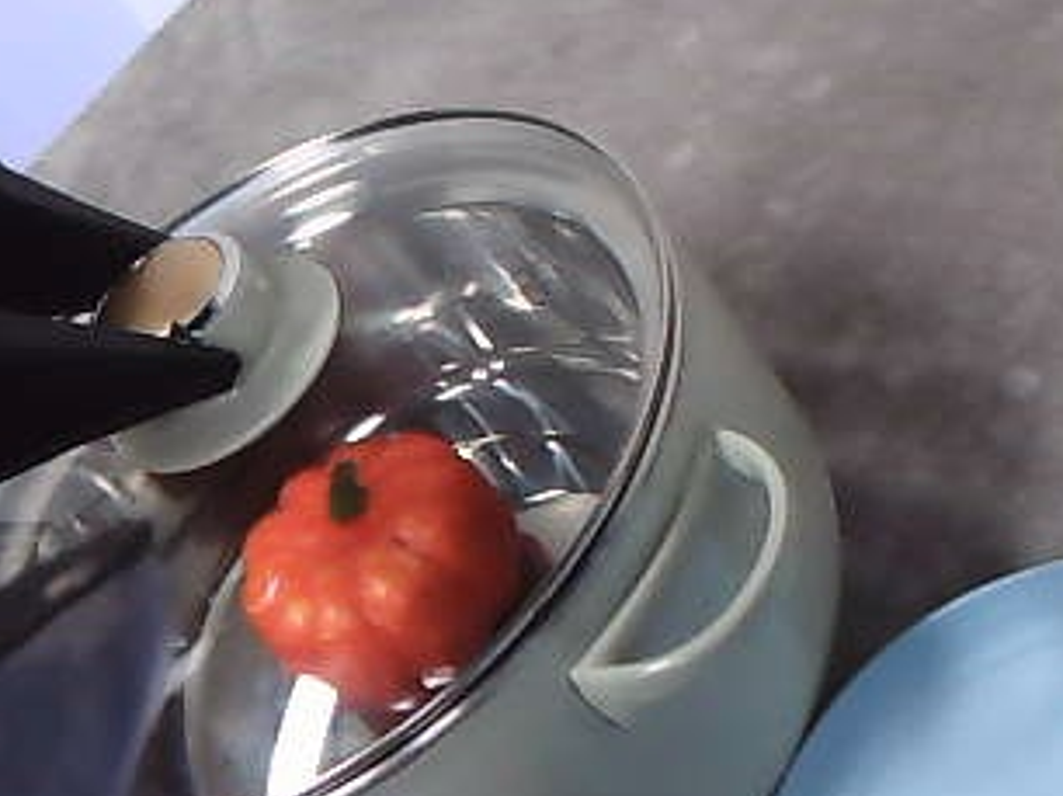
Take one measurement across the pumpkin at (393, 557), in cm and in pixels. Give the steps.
Actual size ≈ 7.5 cm
Edges: (284, 667), (478, 473)
Apparent size = √((478 - 284)² + (667 - 473)²) = 274 px
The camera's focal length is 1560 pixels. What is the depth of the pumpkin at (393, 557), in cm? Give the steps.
Depth = focal length · actual size / apparent size = 1560 · 7.5 / 274 = 42.7 cm
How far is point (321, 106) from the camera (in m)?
0.811
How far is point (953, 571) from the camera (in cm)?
47.3
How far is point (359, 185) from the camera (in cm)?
49.3
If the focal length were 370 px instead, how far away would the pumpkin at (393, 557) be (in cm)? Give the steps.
Depth = focal length · actual size / apparent size = 370 · 7.5 / 274 = 10.1 cm
